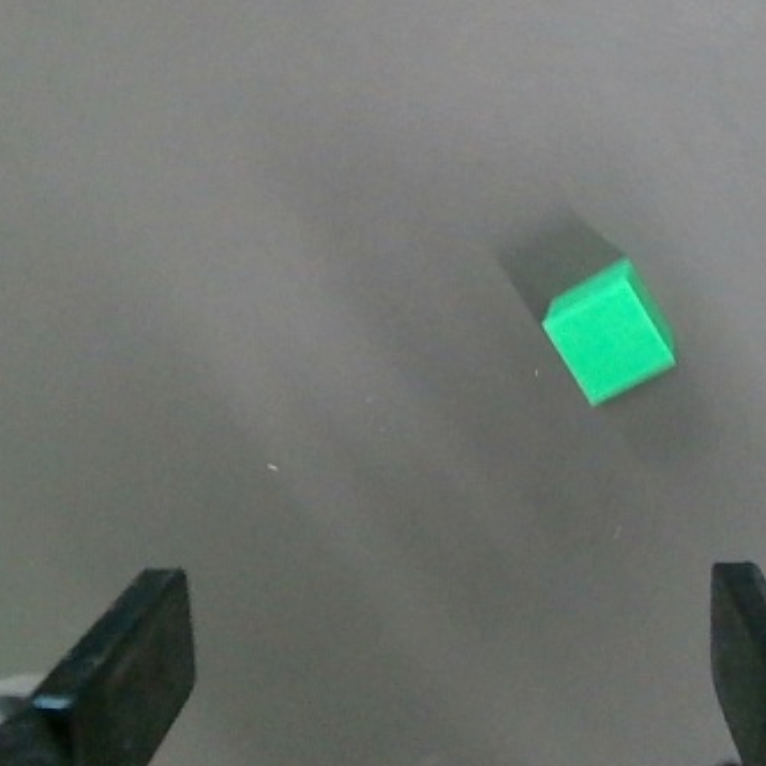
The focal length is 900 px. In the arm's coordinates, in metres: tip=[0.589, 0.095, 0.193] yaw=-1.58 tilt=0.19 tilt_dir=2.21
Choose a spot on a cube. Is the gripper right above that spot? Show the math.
Cube: at (607, 333)
Where the gripper would land: (560, 342)
Gap right in the picture ≈ 0.021 m
Gap up in the picture ≈ 0.012 m
Picture right, in the arm's axes = (cos(yaw), sin(yaw)) = (cos(-1.58), sin(-1.58)) = (-0.009, -1.000)
Picture up, in the arm's axes = (-sin(yaw), cos(yaw)) = (1.000, -0.009)
Move = gap right × picture right + gap up × picture up = 0.021 × (-0.009, -1.000) + 0.012 × (1.000, -0.009) = (0.012, -0.021) m
Target = tip + move = (0.589, 0.095) + (0.012, -0.021) = (0.601, 0.074) m
Distance to move = √(0.012² + (-0.021)²) = 0.024 m
Lined up (within 0.02 m)? 0.024 ≥ 0.02, so no
